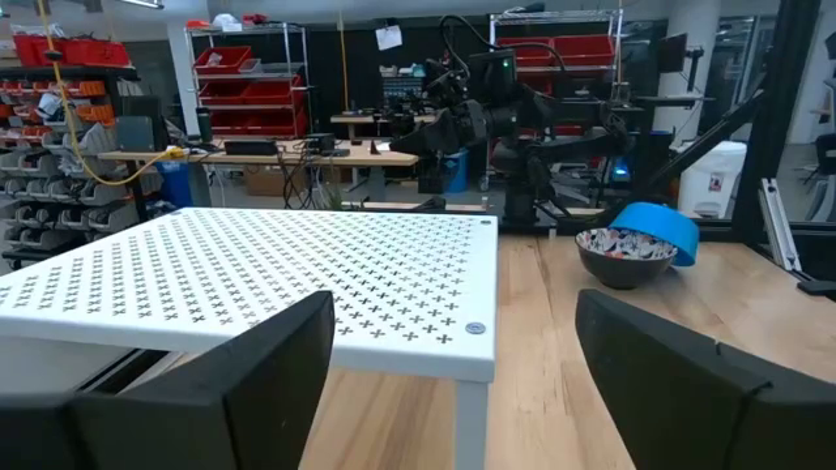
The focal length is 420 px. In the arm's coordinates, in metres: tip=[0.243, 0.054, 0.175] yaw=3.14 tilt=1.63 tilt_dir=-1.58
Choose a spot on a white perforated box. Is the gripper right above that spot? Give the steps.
White perforated box: at (173, 285)
Going straight down, the gripper lands: below the picture
Error right in the picture ~ -0.163 m
Error up in the picture ~ 0.139 m
Picture right, in the arm's axes = (cos(yaw), sin(yaw)) = (cos(3.14), sin(3.14)) = (-1.000, 0.002)
Picture up, in the arm's axes = (-sin(yaw), cos(yaw)) = (-0.002, -1.000)
Move = error right * picture right + error up * picture up = -0.163 * (-1.000, 0.002) + 0.139 * (-0.002, -1.000) = (0.163, -0.139) m
Target = tip + move = (0.243, 0.054) + (0.163, -0.139) = (0.406, -0.085) m
Length of the move = sqrt(0.163**2 + (-0.139)**2) = 0.214 m
Lined up (within 0.02 m)? 0.214 >= 0.02, so no
